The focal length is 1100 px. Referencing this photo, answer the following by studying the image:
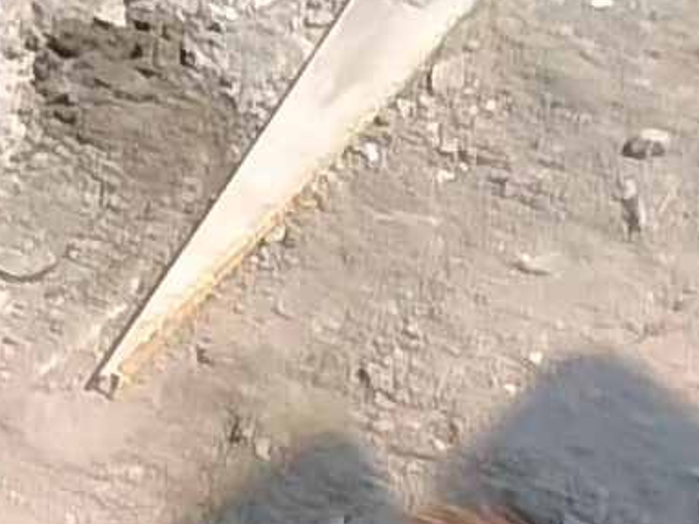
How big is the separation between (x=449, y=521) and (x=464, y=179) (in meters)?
0.184

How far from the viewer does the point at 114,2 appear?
24.38 inches

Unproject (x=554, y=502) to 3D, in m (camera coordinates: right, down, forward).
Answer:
(0.091, 0.107, 0.495)

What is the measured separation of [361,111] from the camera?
1.914 feet

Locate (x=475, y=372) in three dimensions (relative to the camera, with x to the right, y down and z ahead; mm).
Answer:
(60, 52, 527)

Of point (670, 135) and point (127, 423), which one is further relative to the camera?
point (670, 135)

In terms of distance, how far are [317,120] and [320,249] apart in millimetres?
71

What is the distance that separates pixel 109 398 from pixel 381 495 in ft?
0.444

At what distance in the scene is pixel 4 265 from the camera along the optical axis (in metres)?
0.548

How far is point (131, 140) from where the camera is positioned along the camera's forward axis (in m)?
0.573

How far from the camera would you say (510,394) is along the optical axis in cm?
52.4

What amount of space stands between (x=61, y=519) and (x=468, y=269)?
9.02 inches

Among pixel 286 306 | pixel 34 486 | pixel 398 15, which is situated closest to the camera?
pixel 34 486

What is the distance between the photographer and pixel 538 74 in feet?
2.009

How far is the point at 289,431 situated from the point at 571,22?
29.5 cm

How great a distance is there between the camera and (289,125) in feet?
1.869

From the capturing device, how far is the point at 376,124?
23.19 inches

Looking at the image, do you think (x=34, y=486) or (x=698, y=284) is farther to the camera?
(x=698, y=284)

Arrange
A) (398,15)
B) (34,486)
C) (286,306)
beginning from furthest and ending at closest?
1. (398,15)
2. (286,306)
3. (34,486)

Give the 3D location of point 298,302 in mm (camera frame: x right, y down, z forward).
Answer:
(-25, 20, 542)

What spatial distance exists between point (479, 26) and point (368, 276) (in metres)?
0.174

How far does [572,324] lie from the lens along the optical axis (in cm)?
54.5

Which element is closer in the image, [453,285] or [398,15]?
[453,285]
